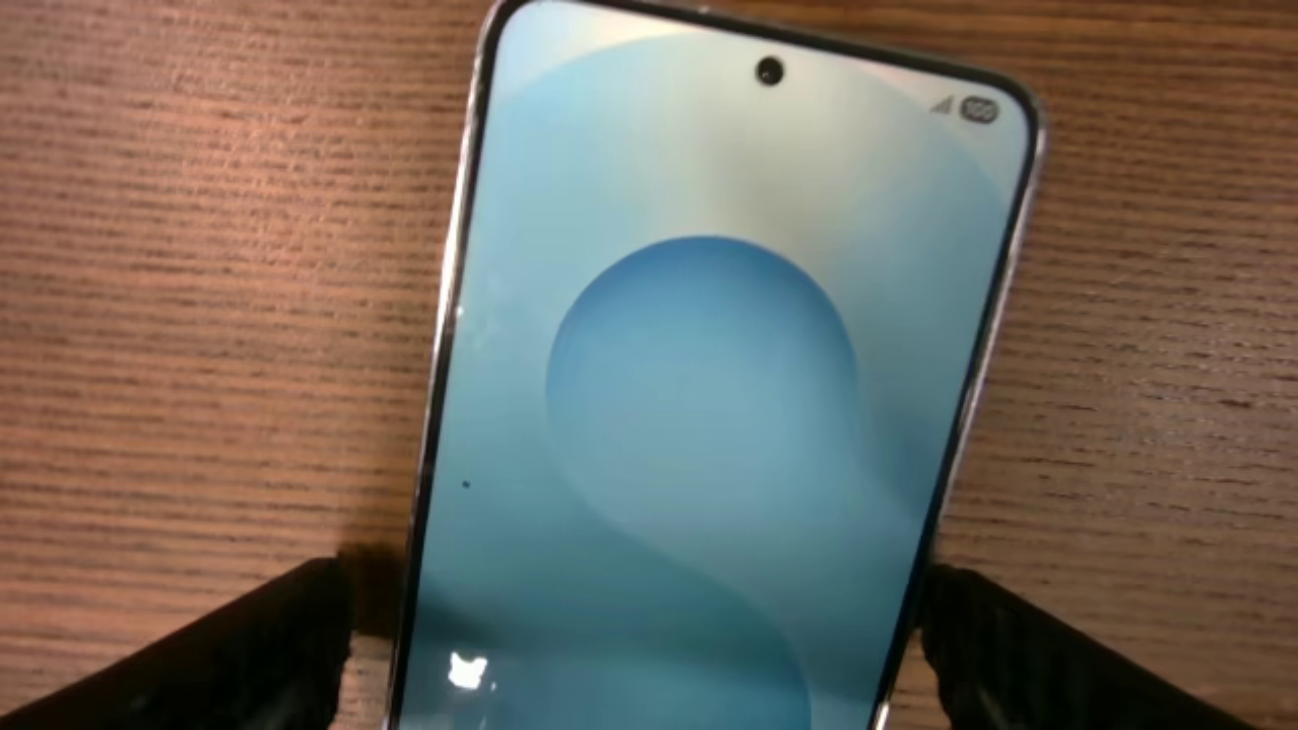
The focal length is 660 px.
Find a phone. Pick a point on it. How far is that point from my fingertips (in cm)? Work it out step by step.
Where the fingertips would meet: at (643, 600), depth ≈ 9.5 cm
Phone: at (745, 189), depth ≈ 7.9 cm
Ahead = object depth - fingertip depth = 7.9 - 9.5 = -1.6 cm
Right of the fingertips ≈ 1.2 cm
Down from the fingertips ≈ -5.5 cm
Total distance = √(ahead² + right² + down²) = √((-1.6)² + 1.2² + (-5.5)²) = 5.9 cm
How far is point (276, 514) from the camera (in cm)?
9.6
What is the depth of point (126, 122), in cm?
8.7
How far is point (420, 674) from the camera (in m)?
0.089
